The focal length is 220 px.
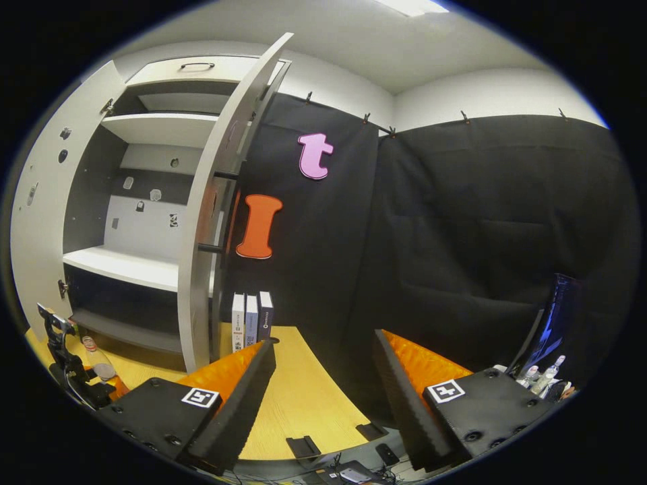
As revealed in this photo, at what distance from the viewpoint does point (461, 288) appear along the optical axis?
2.471ft

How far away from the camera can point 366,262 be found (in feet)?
3.870

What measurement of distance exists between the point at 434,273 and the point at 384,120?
4.523 feet

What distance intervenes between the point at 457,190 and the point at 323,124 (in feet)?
2.727

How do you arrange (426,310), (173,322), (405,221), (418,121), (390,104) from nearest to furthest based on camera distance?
(173,322)
(426,310)
(405,221)
(418,121)
(390,104)

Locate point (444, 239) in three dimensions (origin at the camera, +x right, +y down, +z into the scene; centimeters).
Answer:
(54.5, -1.9, 86.2)

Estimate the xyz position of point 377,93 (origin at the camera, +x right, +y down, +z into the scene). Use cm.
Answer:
(47.5, -147.6, 140.7)

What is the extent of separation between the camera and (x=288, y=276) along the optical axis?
105.3cm

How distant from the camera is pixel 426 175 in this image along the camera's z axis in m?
0.978

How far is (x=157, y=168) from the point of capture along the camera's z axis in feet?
1.965

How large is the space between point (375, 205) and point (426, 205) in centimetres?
31.4

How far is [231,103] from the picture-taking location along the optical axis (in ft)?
0.660

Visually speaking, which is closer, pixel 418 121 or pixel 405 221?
pixel 405 221

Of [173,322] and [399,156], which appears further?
[399,156]

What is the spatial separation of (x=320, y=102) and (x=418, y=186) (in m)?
0.856

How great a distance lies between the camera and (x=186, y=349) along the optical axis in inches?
8.12

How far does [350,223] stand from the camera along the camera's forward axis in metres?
1.159

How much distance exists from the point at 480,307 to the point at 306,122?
4.378 ft

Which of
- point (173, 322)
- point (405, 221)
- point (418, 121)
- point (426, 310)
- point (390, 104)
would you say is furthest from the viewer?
point (390, 104)

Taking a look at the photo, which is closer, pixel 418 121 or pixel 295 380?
pixel 295 380

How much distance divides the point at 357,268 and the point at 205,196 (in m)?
1.058

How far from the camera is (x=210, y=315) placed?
1.583 feet

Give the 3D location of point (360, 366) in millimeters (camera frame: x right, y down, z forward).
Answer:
(223, 809, 1045)
